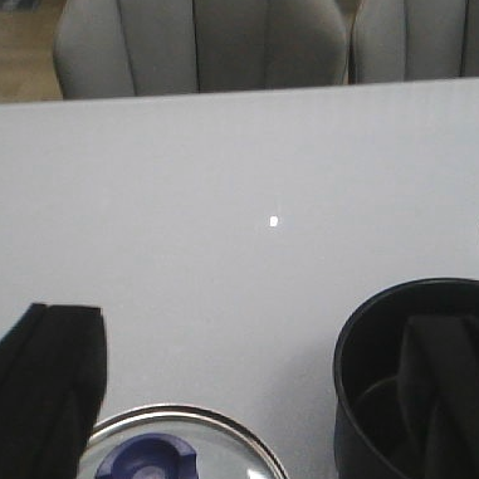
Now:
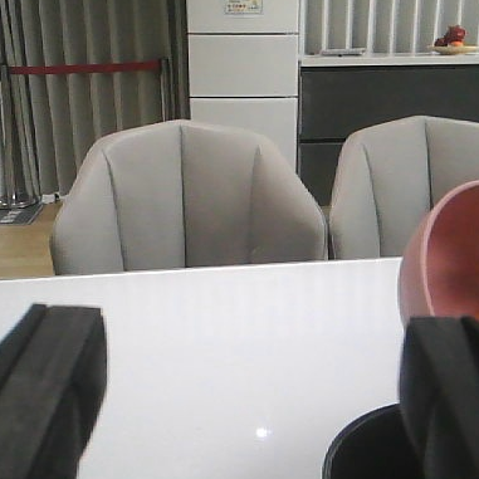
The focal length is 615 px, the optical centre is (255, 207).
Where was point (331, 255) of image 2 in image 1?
[352, 71]
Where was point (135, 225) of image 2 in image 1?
[142, 34]
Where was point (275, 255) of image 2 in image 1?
[293, 70]
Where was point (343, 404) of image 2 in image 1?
[357, 252]
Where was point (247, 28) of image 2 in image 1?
out of view
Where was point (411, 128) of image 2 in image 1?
out of view
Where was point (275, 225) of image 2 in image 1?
[294, 36]
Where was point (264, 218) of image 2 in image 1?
[282, 27]
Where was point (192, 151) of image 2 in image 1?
out of view
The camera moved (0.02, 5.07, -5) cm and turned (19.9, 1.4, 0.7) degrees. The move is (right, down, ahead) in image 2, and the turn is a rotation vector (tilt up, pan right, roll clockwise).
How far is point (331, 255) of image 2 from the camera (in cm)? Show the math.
Match in image 1: (352, 71)
Lens distortion: small
Corrected for the turn = (352, 71) rotated by (-19.9, -1.4, -0.7) degrees = (335, 286)
Parallax in y = 286 − 255 = 31 px
Pixels from centre = 286 − 207 = 79 px
Depth = (focal length × move down − pixels from centre × move ahead) ÷ parallax = (615 × 5.07 − 79 × (-5)) ÷ 31 = (3118.05 − (-395)) ÷ 31 = 3513.05 ÷ 31 = 113.3 cm
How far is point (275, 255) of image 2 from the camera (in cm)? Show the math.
Match in image 1: (293, 70)
Lens distortion: small
Corrected for the turn = (293, 70) rotated by (-19.9, -1.4, -0.7) degrees = (277, 286)
Parallax in y = 286 − 255 = 31 px
Pixels from centre = 286 − 207 = 79 px
Depth = (focal length × move down − pixels from centre × move ahead) ÷ parallax = (615 × 5.07 − 79 × (-5)) ÷ 31 = (3118.05 − (-395)) ÷ 31 = 3513.05 ÷ 31 = 113.3 cm
